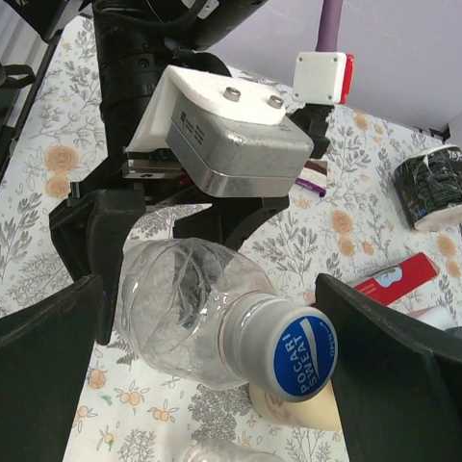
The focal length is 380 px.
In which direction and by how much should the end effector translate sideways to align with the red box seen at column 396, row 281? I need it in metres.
For the red box seen at column 396, row 281: 0.244 metres right.
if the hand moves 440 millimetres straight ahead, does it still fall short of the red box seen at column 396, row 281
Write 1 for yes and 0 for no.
0
